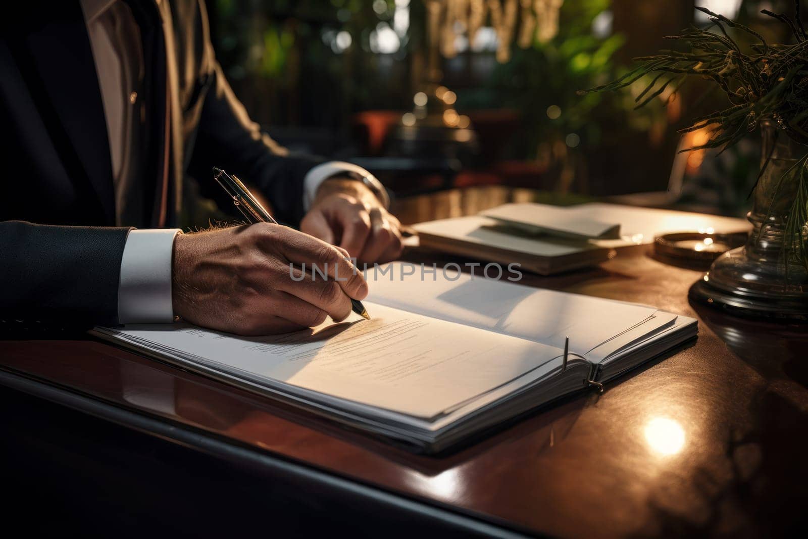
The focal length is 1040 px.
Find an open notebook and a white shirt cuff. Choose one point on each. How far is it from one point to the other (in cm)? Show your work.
Open notebook: at (429, 352), depth ≈ 63.7 cm
White shirt cuff: at (146, 277), depth ≈ 68.5 cm
Difference in the image plane ≈ 19.0 cm
Depth difference = 68.5 − 63.7 = 4.8 cm
Total distance = √(difference in the image plane² + depth difference²) = √(19.0² + 4.8²) = 19.6 cm
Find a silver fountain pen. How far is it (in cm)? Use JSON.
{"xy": [260, 213], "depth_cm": 73.6}
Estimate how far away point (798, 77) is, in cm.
67.7
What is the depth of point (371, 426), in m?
0.556
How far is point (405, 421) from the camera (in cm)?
54.7
